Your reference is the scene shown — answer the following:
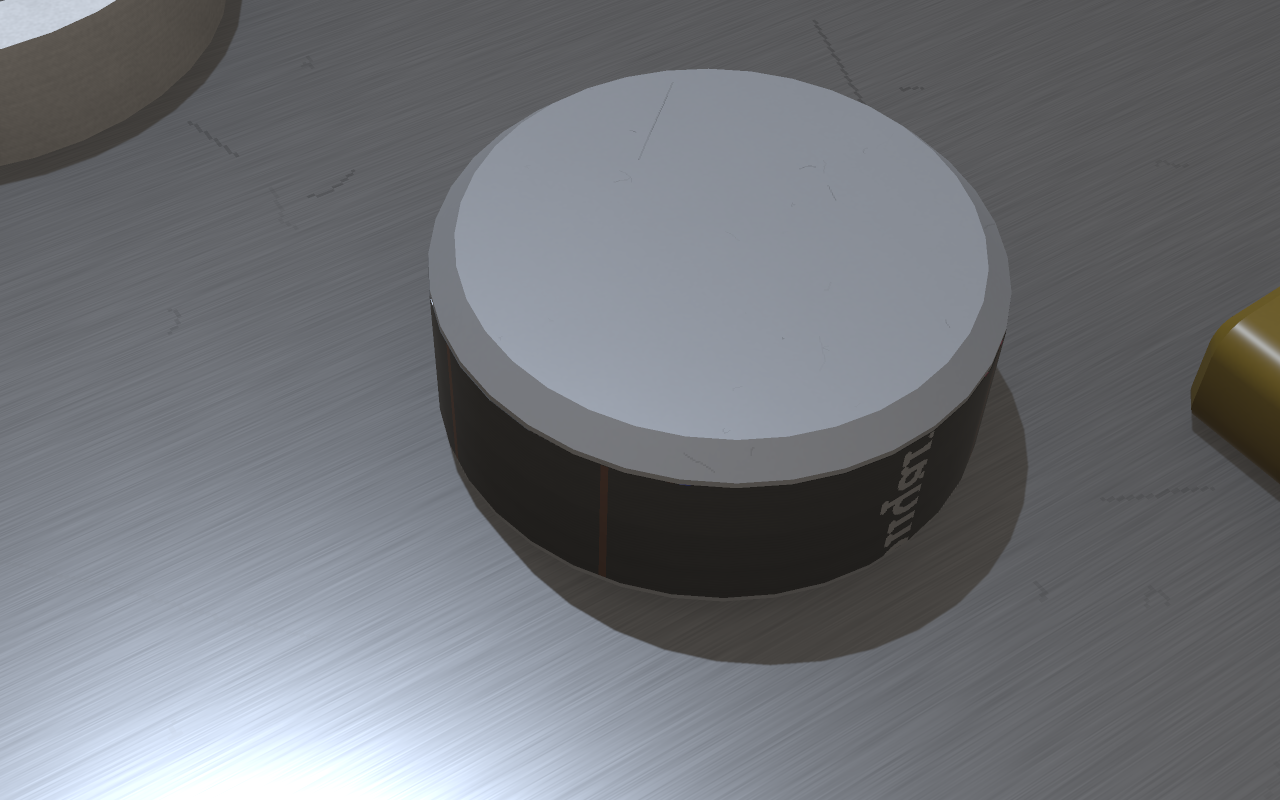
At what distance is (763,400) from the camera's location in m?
0.23

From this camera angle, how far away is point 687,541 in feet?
0.76

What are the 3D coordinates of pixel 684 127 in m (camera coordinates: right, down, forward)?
(0.007, -0.042, 0.262)

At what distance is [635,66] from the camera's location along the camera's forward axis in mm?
328

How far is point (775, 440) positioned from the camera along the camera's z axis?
0.22 metres

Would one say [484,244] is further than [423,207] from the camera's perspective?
No

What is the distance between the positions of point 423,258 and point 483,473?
5.8 centimetres

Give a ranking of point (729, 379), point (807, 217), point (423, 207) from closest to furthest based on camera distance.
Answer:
point (729, 379) → point (807, 217) → point (423, 207)

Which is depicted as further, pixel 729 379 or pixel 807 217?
pixel 807 217

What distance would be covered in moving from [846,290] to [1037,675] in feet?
0.20

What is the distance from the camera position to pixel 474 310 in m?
0.23

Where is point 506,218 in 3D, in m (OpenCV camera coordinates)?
(-0.019, -0.026, 0.248)

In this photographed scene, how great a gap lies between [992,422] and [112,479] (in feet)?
0.45

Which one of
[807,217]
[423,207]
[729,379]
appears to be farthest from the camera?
[423,207]

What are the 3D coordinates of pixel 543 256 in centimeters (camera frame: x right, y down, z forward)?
(-1.4, -2.0, 24.3)

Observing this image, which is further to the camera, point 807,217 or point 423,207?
point 423,207

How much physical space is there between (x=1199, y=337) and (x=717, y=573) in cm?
10.1

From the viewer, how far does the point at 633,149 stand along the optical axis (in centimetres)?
25.9

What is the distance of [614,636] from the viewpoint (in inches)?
9.55

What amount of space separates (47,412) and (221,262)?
4.0 cm

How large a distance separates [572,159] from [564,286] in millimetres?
27

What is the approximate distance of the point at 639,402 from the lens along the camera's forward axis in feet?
0.74

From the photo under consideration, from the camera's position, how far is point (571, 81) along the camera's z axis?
0.32m
